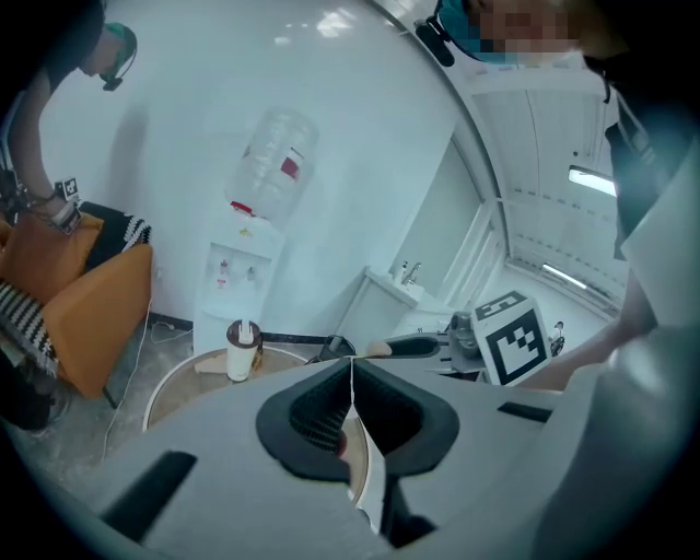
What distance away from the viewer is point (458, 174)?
5.598ft

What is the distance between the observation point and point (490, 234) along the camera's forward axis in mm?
2894

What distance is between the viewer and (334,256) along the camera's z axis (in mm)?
1131

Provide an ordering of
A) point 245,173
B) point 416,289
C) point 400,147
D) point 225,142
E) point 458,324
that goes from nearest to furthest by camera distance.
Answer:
point 458,324, point 245,173, point 225,142, point 400,147, point 416,289

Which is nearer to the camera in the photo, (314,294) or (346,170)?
(346,170)

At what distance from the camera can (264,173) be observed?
0.522 m

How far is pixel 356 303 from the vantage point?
4.401 ft

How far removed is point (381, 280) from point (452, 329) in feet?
3.349

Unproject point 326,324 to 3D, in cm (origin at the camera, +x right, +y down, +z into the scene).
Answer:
(-19.7, 40.9, 136.9)

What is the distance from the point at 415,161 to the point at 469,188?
1.541m

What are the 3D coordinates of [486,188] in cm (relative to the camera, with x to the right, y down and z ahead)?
(220.0, -141.8, 202.8)

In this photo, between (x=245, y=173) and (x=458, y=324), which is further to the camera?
(x=245, y=173)

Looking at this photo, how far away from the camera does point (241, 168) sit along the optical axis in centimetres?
49.6

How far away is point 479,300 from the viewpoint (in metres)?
3.605

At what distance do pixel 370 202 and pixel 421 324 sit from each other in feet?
3.187

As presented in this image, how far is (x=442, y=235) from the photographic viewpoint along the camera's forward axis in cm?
197.4

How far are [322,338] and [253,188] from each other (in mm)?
1240

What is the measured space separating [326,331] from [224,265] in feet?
3.428

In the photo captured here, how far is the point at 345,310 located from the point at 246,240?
3.319ft

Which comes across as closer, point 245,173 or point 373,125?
point 245,173

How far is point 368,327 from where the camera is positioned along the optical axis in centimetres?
119.5

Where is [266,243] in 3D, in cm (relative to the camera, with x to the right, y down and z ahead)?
(-32.5, -12.9, 60.0)

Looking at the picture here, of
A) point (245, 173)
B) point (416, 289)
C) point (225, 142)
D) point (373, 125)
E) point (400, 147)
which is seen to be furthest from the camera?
point (416, 289)
